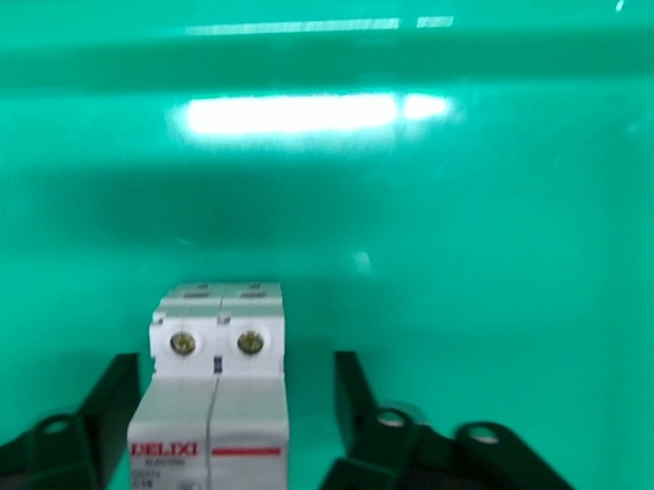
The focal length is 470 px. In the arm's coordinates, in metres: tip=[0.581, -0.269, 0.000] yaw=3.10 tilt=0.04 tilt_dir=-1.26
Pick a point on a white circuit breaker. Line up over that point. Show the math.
White circuit breaker: pixel (215, 387)
Spot straight below the gripper: (235, 372)
Error right in the picture ≈ -0.003 m
Error up in the picture ≈ 0.014 m (measured parallel to the ground, though from here the point appears below the landing spot)
Picture right, in the arm's axes = (cos(yaw), sin(yaw)) = (cos(3.10), sin(3.10)) = (-0.999, 0.042)
Picture up, in the arm's axes = (-sin(yaw), cos(yaw)) = (-0.042, -0.999)
Move = error right × picture right + error up × picture up = -0.003 × (-0.999, 0.042) + 0.014 × (-0.042, -0.999) = (0.002, -0.014) m
Target = tip + move = (0.581, -0.269) + (0.002, -0.014) = (0.583, -0.283) m
Distance to move = √(0.002² + (-0.014)²) = 0.014 m
Already lined up (within 0.02 m)? 0.014 < 0.02, so yes
